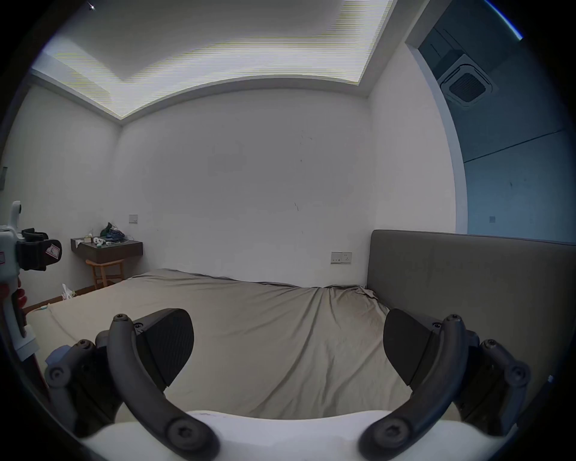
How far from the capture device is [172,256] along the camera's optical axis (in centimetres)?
140.3

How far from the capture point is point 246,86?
1255mm

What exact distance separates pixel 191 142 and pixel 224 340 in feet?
5.463

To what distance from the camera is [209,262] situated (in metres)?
1.392

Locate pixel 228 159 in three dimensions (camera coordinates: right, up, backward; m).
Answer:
(-0.521, 0.627, -1.348)

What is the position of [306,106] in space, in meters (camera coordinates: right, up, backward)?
(0.175, 1.147, -1.304)

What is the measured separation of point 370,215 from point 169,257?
1.905 m

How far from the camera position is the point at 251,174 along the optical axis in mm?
1349

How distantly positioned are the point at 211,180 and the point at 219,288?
91.0 centimetres

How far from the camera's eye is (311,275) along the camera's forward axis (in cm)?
137.0

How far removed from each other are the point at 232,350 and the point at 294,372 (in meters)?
0.256

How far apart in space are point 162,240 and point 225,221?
74.4 cm

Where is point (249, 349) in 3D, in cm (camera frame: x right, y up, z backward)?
(-15.4, -47.1, -56.4)

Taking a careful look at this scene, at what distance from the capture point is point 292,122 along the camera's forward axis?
1.316 metres

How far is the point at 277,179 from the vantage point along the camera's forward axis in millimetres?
1344

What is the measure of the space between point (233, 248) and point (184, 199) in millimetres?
660

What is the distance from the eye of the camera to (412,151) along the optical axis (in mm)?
790

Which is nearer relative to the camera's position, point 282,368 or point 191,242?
point 282,368

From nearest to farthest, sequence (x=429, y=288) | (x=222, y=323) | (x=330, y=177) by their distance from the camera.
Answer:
1. (x=429, y=288)
2. (x=222, y=323)
3. (x=330, y=177)

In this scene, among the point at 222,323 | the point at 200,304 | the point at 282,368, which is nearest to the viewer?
the point at 282,368

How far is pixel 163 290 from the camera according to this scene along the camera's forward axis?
953 millimetres

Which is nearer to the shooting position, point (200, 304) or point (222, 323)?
point (222, 323)
